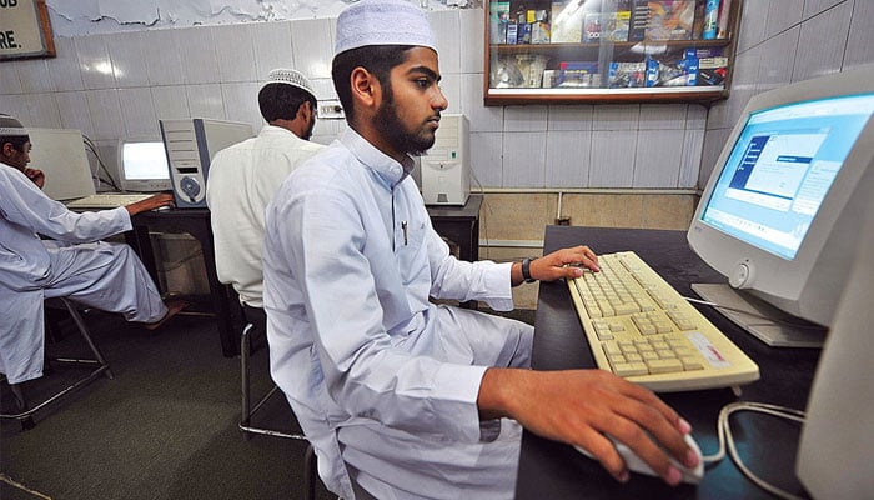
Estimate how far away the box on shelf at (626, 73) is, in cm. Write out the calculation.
Edge pixels: (607, 75), (645, 75)
Physical span ≈ 18.8 cm
Span in the image = 645 − 607 = 38 px
Focal length ≈ 400 px
Depth = focal length × physical span / span in the image = 400 × 18.8 / 38 = 197.9 cm
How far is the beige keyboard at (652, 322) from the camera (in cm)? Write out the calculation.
Edge pixels: (597, 259), (739, 390)
Physical span ≈ 25.3 cm
Span in the image = √((739 − 597)² + (390 − 259)²) = 193 px
Depth = focal length × physical span / span in the image = 400 × 25.3 / 193 = 52.4 cm
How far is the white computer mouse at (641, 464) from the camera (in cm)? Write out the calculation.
Edge pixels: (575, 449), (701, 450)
Physical span ≈ 11.1 cm
Span in the image = √((701 − 575)² + (450 − 449)²) = 126 px
Depth = focal length × physical span / span in the image = 400 × 11.1 / 126 = 35.2 cm
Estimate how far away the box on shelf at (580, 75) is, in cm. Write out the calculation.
Edge pixels: (557, 75), (599, 74)
Physical span ≈ 21.6 cm
Span in the image = √((599 − 557)² + (75 − 74)²) = 42 px
Depth = focal length × physical span / span in the image = 400 × 21.6 / 42 = 205.7 cm
